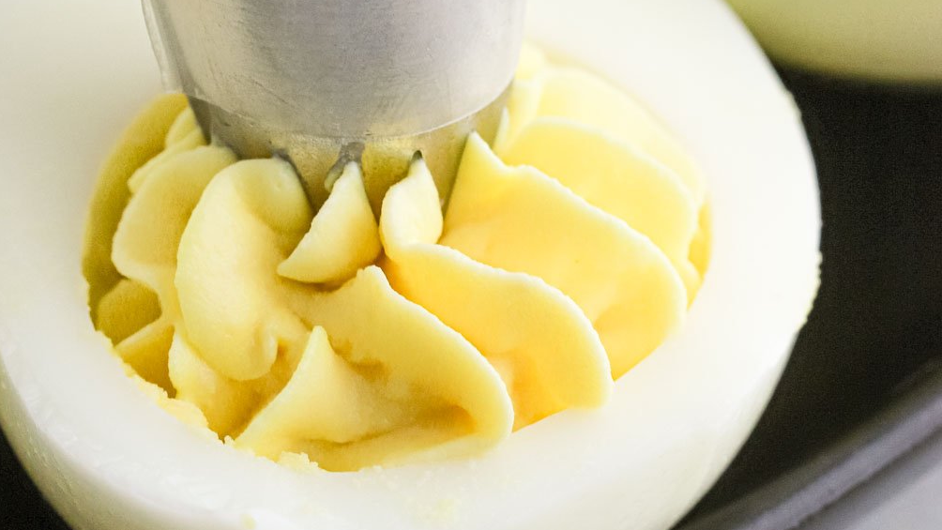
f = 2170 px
**Depth estimate for the piped yellow yolk filling seen at (397, 280), please.
(A) 78 millimetres
(B) 120 millimetres
(C) 186 millimetres**
B

